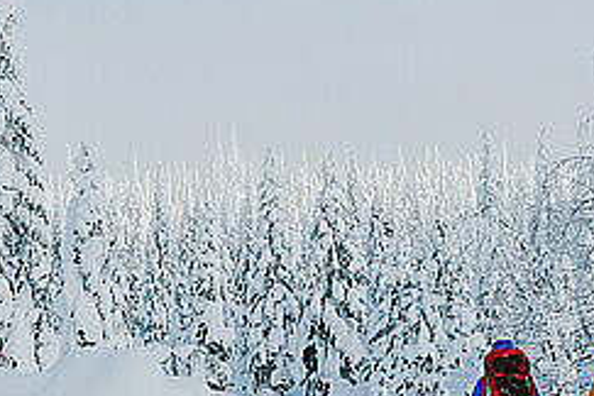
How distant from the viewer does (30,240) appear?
36.2 meters

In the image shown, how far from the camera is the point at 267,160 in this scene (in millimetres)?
58536

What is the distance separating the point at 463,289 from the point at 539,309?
58.7ft

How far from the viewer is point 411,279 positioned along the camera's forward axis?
186 feet

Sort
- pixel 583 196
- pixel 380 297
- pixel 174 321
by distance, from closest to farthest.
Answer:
1. pixel 583 196
2. pixel 380 297
3. pixel 174 321

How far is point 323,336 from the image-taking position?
181 ft

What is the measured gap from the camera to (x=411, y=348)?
56713 mm

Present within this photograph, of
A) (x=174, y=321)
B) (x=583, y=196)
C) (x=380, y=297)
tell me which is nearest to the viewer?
(x=583, y=196)

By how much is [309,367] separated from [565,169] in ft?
92.8

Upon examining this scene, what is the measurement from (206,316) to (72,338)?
21081mm

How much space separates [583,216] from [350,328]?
25.5 m

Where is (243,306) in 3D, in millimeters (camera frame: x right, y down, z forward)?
(-3762, 7630, 76727)

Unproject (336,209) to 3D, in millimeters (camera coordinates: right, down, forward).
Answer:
(1940, 550, 54203)

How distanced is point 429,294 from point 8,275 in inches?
1061

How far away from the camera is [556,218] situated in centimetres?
3034

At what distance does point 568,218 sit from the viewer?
30.0 meters

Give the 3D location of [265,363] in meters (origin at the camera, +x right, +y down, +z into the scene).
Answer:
(-1.76, 9.17, 60.68)

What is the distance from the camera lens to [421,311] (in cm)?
5646

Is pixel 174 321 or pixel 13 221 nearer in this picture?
pixel 13 221

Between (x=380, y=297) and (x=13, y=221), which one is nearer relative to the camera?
(x=13, y=221)

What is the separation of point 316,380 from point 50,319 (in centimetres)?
1472

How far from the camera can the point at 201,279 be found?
215ft
